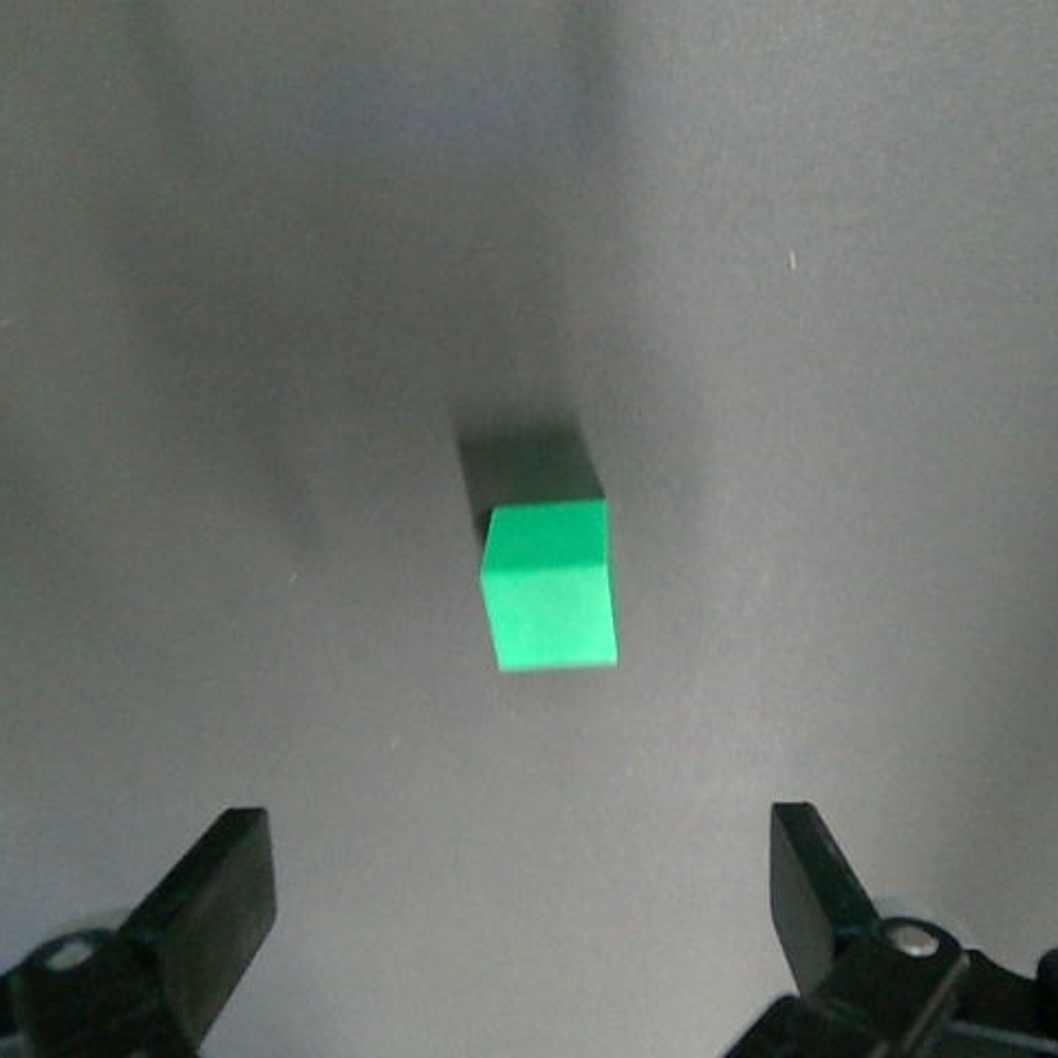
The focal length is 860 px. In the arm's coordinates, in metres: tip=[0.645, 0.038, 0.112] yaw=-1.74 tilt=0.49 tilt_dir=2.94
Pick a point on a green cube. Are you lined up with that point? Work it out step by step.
Green cube: at (549, 596)
Spot straight below the gripper: (542, 596)
Error right in the picture ≈ 0.002 m
Error up in the picture ≈ 0.000 m
Picture right, in the arm's axes = (cos(yaw), sin(yaw)) = (cos(-1.74), sin(-1.74)) = (-0.168, -0.986)
Picture up, in the arm's axes = (-sin(yaw), cos(yaw)) = (0.986, -0.168)
Move = error right × picture right + error up × picture up = 0.002 × (-0.168, -0.986) + 0.000 × (0.986, -0.168) = (0.000, -0.002) m
New position = tip + move = (0.645, 0.038) + (0.000, -0.002) = (0.645, 0.036) m
Distance to move = √(0.000² + (-0.002)²) = 0.002 m
Lined up (within 0.02 m)? 0.002 < 0.02, so yes
